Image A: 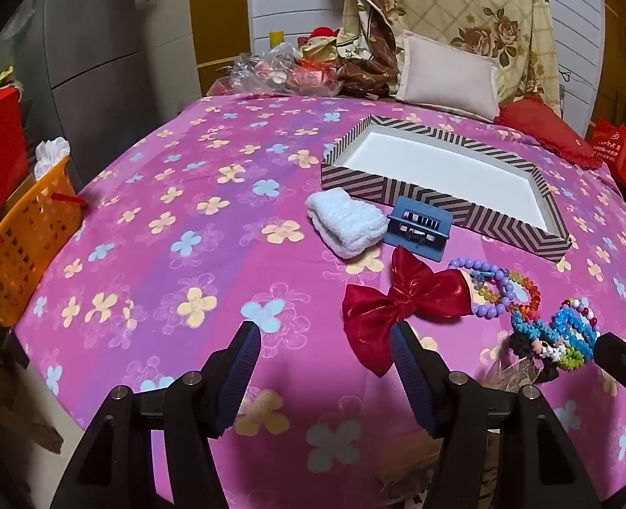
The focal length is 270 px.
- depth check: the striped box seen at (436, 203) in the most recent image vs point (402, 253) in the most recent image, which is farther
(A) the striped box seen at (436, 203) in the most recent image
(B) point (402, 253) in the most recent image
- (A)
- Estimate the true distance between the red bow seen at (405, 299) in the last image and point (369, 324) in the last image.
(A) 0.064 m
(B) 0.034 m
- (B)
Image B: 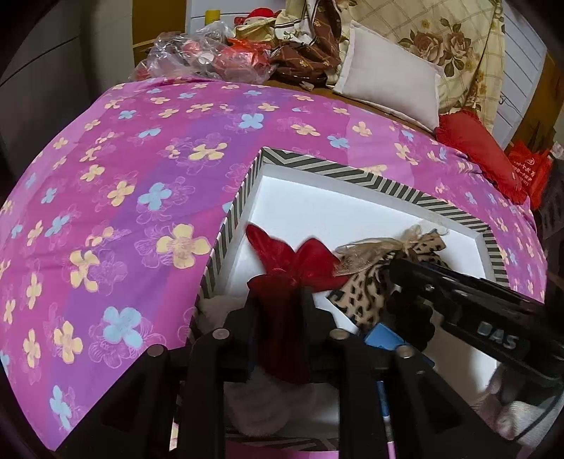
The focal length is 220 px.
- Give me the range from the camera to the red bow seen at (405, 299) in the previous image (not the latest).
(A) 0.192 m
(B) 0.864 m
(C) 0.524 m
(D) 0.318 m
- (A)
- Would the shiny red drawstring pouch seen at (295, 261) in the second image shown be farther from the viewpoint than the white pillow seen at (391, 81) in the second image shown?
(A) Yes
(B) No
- (B)
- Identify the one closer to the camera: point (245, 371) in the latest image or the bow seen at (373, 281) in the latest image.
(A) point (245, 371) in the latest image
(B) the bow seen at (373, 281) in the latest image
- (A)
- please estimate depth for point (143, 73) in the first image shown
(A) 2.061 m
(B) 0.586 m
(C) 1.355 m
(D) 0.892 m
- (D)
